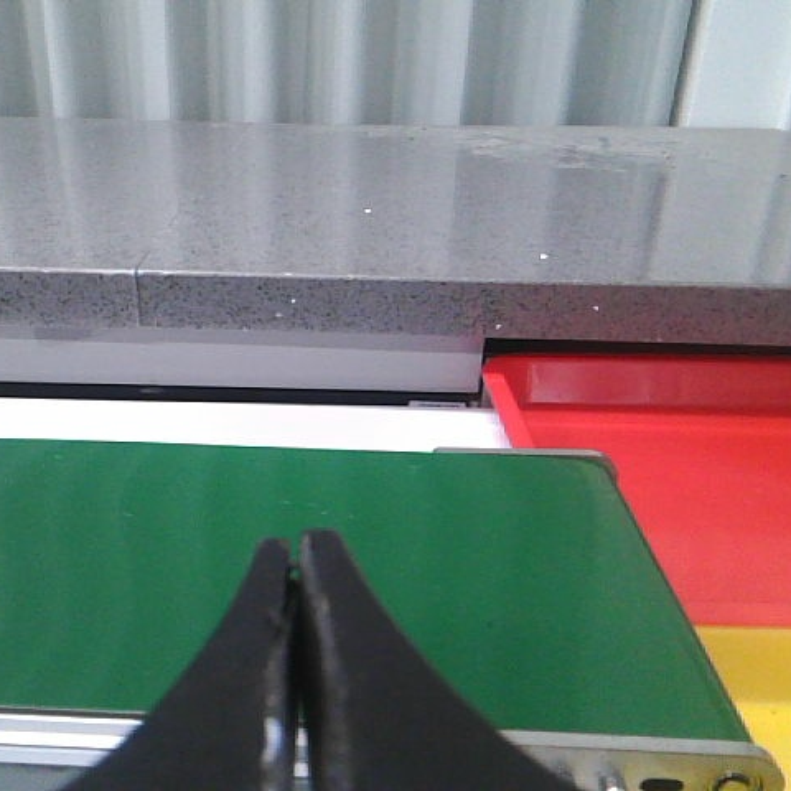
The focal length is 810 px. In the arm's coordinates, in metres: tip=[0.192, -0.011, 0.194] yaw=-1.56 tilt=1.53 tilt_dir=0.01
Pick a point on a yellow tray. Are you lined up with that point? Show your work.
Yellow tray: pixel (768, 668)
Where the gripper would land, going straight down: below the image
Gap right in the image ≈ 0.184 m
Gap up in the image ≈ 0.156 m
Image right, in the arm's axes = (cos(yaw), sin(yaw)) = (cos(-1.56), sin(-1.56)) = (0.011, -1.000)
Image up, in the arm's axes = (-sin(yaw), cos(yaw)) = (1.000, 0.011)
Move = gap right × image right + gap up × image up = 0.184 × (0.011, -1.000) + 0.156 × (1.000, 0.011) = (0.158, -0.182) m
Goal = tip + move = (0.192, -0.011) + (0.158, -0.182) = (0.350, -0.193) m
Distance to move = √(0.158² + (-0.182)²) = 0.241 m
Lined up (within 0.02 m)? 0.241 ≥ 0.02, so no
